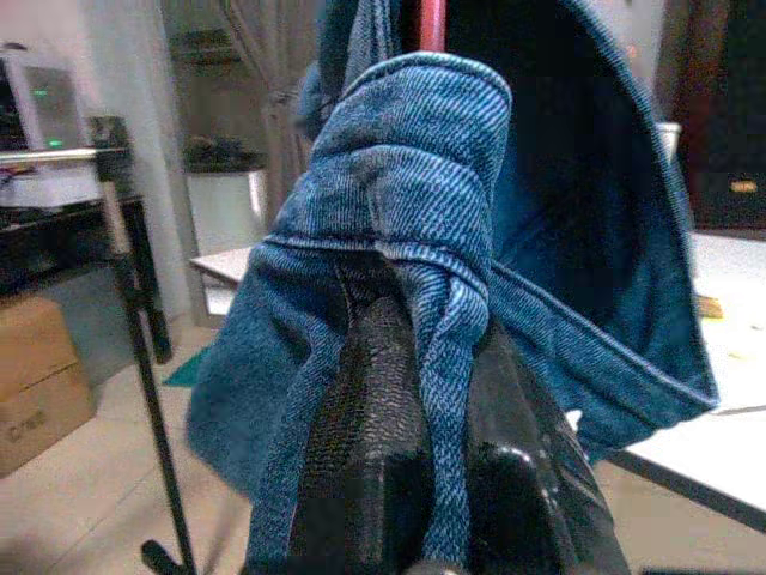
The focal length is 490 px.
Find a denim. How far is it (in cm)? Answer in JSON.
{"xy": [453, 197], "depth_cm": 7.4}
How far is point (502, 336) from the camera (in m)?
0.07
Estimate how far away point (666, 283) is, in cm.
11.9
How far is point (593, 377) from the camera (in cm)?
10.5
